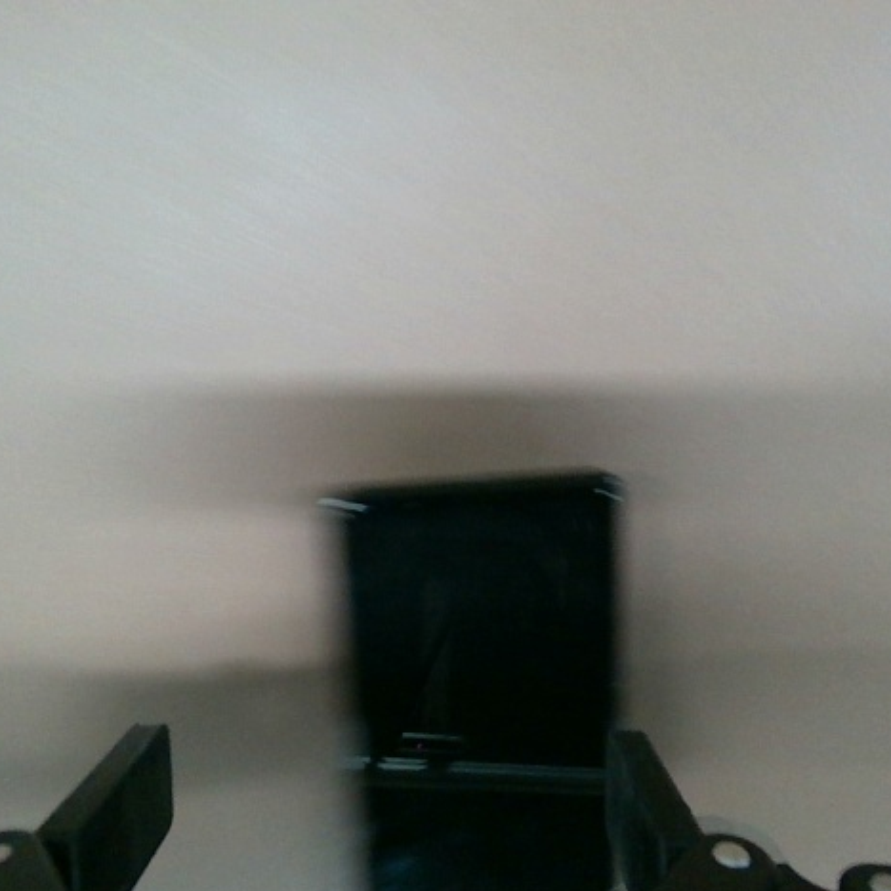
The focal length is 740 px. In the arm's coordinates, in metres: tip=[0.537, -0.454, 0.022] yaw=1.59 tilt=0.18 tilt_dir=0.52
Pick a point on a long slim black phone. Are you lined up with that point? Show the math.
Long slim black phone: at (477, 628)
Going straight down, the gripper lands at: (389, 724)
Error right in the picture ~ 0.020 m
Error up in the picture ~ 0.023 m
Picture right, in the arm's axes = (cos(yaw), sin(yaw)) = (cos(1.59), sin(1.59)) = (-0.019, 1.000)
Picture up, in the arm's axes = (-sin(yaw), cos(yaw)) = (-1.000, -0.019)
Move = error right * picture right + error up * picture up = 0.020 * (-0.019, 1.000) + 0.023 * (-1.000, -0.019) = (-0.023, 0.020) m
New position = tip + move = (0.537, -0.454) + (-0.023, 0.020) = (0.514, -0.434) m
Distance to move = sqrt((-0.023)**2 + 0.020**2) = 0.030 m
Lined up (within 0.02 m)? 0.030 >= 0.02, so no
